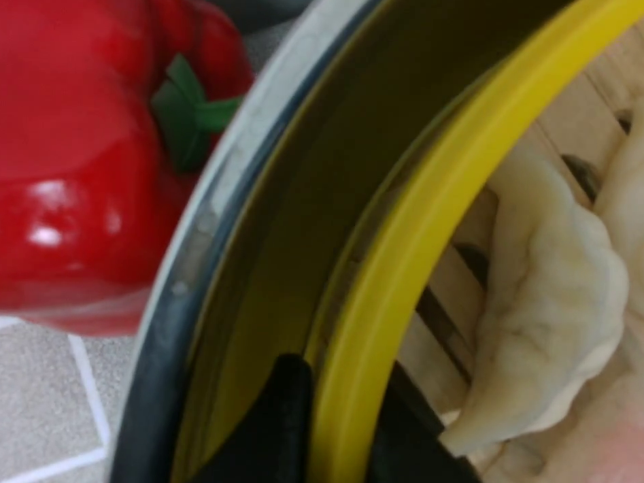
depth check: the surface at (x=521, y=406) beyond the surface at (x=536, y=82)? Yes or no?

yes

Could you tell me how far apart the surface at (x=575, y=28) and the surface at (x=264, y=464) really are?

67 millimeters

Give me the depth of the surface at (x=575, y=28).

78 millimeters

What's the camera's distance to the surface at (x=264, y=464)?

77 millimeters

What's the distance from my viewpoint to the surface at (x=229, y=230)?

82 millimeters

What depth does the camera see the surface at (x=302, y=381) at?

102 millimeters

